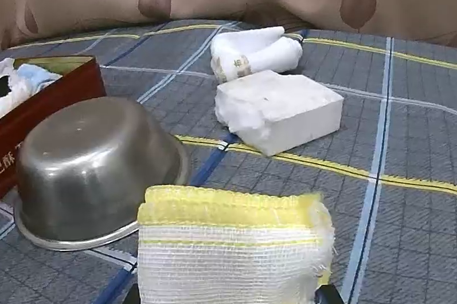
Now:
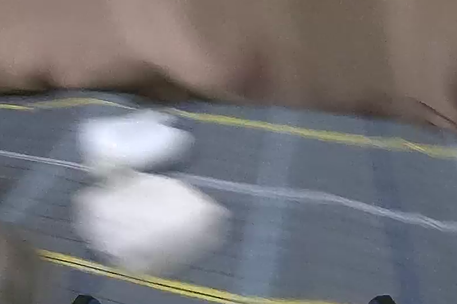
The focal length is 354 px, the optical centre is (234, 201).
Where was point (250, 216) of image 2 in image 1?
[364, 114]
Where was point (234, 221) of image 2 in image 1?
[349, 117]
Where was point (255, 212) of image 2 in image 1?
[368, 111]
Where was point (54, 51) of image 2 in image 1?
out of view
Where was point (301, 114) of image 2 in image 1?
[403, 43]
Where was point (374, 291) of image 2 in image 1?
out of view
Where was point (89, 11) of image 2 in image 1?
out of view
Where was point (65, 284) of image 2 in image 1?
[191, 157]
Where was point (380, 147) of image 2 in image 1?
out of view
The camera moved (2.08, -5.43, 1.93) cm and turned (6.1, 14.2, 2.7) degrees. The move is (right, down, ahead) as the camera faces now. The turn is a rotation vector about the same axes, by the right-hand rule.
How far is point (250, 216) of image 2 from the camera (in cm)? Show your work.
Match in image 1: (364, 114)
Lens distortion: too large to triangulate
Depth by eye ≈ 26.2 cm
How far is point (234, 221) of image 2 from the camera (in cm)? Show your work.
Match in image 1: (349, 117)
Lens distortion: too large to triangulate
Depth by eye ≈ 25.7 cm
